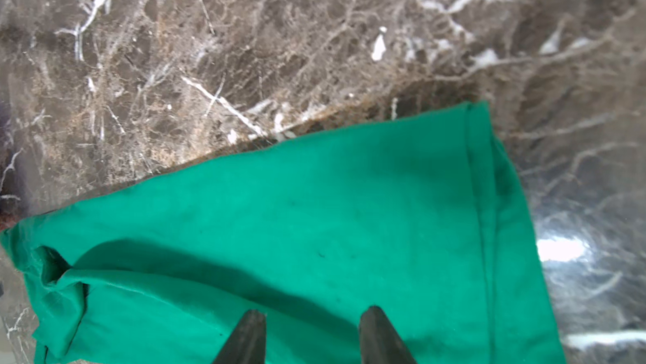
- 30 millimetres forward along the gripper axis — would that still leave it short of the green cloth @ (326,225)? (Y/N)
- Y.
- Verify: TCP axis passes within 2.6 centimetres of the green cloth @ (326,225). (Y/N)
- Y.
